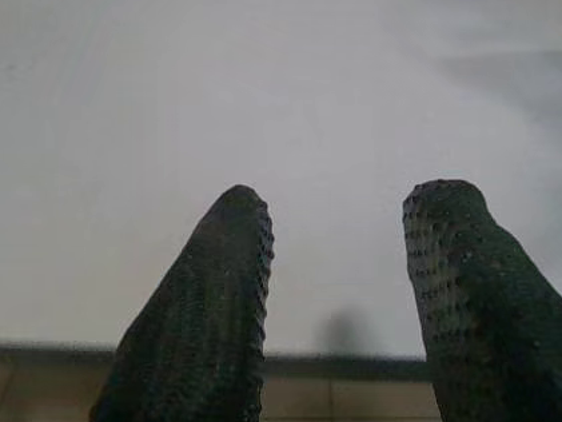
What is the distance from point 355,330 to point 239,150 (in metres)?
0.101

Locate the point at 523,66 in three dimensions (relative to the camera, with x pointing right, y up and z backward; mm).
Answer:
(122, 73, -265)

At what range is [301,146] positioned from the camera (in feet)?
0.773

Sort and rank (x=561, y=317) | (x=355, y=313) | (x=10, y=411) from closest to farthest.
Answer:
(x=561, y=317), (x=355, y=313), (x=10, y=411)

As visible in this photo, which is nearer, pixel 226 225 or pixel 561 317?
pixel 561 317

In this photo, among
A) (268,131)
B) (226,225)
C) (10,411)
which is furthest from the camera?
(10,411)

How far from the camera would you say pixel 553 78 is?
0.842 feet

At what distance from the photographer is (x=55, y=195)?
22.5 centimetres

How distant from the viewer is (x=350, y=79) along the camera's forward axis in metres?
0.268

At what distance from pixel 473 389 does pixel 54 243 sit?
177 millimetres

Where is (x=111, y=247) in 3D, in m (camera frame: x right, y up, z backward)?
(-0.062, -0.013, -0.204)

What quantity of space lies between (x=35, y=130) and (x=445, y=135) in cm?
18.9

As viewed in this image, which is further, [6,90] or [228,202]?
[6,90]

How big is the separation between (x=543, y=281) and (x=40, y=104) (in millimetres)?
263

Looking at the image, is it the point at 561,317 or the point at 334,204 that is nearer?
the point at 561,317

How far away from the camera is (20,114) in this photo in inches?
10.52

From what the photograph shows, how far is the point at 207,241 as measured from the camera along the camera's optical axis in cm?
7.7

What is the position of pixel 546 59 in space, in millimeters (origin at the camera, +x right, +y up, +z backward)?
(135, 77, -268)

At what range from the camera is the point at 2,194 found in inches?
8.95

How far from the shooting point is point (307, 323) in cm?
17.2

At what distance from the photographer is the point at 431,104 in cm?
25.0

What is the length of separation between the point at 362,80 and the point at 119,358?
0.746ft
